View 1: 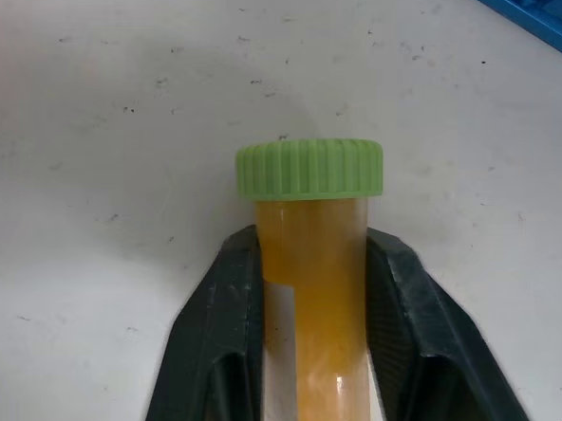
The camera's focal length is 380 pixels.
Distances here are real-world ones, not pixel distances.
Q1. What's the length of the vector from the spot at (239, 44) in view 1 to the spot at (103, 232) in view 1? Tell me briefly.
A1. Approximately 6.3 cm.

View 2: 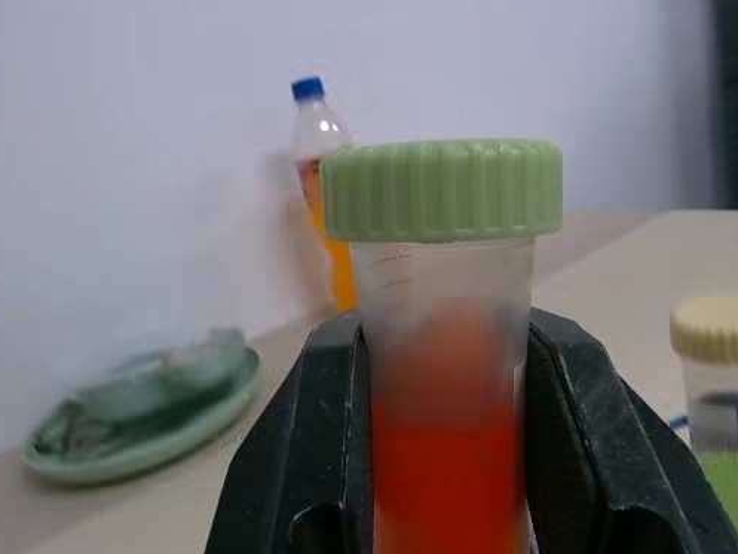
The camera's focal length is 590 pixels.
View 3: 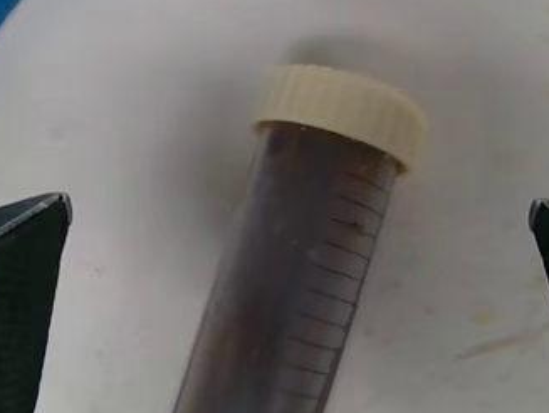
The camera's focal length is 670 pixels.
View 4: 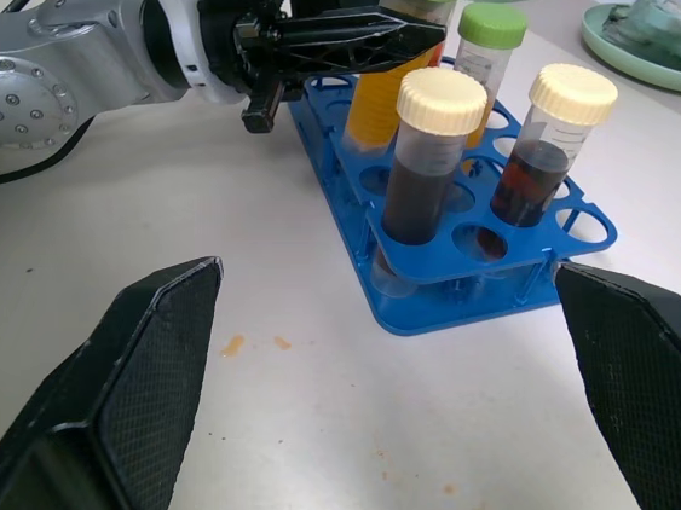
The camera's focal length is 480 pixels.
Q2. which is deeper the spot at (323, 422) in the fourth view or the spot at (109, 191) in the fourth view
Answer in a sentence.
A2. The spot at (109, 191) in the fourth view lies farther out.

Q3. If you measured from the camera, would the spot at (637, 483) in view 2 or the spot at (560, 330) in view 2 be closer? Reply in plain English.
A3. The spot at (637, 483) in view 2, by the look of it.

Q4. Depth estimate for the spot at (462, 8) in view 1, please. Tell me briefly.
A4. Somewhere near 10.6 cm.

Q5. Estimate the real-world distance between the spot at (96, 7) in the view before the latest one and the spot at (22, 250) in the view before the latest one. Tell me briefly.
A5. 10.5 cm or so.

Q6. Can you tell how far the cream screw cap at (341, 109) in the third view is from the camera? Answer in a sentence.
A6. The depth is 12.9 cm.

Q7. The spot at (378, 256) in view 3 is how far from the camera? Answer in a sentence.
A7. It's about 14.8 cm away.

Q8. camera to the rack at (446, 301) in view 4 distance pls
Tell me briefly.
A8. Maybe 25.3 cm.

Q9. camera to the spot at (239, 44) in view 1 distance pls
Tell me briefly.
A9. Looks like 10.0 cm.

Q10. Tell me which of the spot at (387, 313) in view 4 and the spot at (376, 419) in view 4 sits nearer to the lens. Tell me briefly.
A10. The spot at (376, 419) in view 4.

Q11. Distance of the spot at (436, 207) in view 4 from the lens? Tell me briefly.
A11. Approximately 21.5 cm.

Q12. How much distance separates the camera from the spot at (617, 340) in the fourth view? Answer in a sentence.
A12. It's roughly 7.8 cm from the lens.

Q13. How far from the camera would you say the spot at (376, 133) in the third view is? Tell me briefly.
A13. 12.9 cm.

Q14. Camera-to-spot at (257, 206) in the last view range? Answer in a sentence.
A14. It's about 29.8 cm away.

